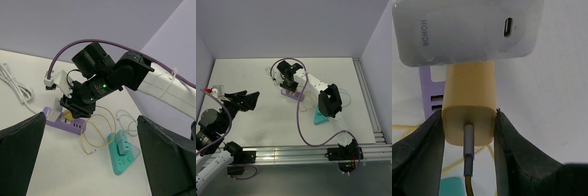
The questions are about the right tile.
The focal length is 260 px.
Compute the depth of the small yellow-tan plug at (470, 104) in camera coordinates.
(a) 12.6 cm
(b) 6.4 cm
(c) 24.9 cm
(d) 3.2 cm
(a) 12.6 cm
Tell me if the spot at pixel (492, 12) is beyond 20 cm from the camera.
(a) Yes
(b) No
(b) No
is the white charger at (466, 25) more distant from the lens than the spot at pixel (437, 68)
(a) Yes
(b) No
(b) No
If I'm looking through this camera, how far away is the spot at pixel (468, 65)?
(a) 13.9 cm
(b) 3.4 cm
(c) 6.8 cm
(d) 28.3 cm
(a) 13.9 cm
